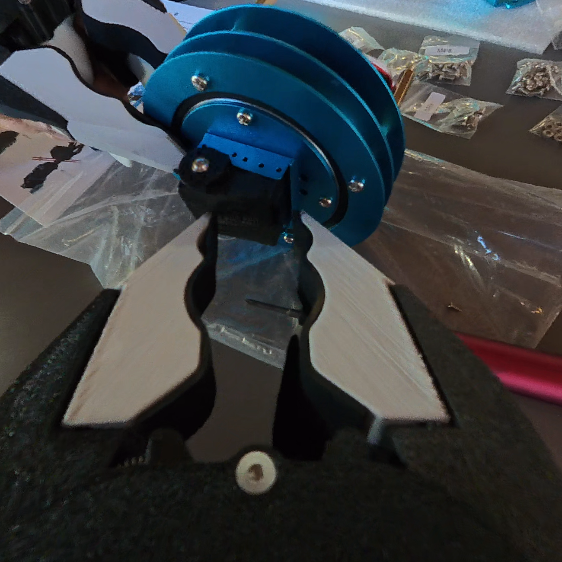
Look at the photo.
(1) Which of the two, pixel (x=443, y=80) or pixel (x=285, y=334), is further from the camera?
Solution: pixel (x=443, y=80)
(2) How far is pixel (x=88, y=228) from where the picture was taken?
Solution: 9.6 inches
(3) I want to know how far pixel (x=460, y=423) is from the camera.
Solution: 2.6 inches
